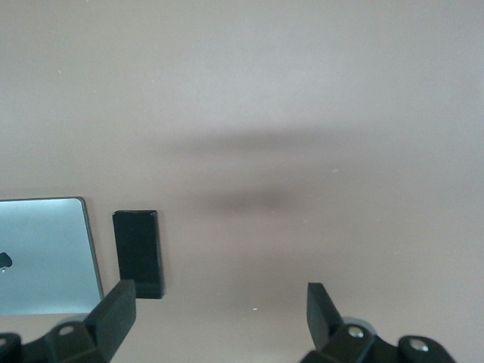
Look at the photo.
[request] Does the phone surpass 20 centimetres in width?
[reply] No
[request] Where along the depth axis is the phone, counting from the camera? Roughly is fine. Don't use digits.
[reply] Forty-eight centimetres
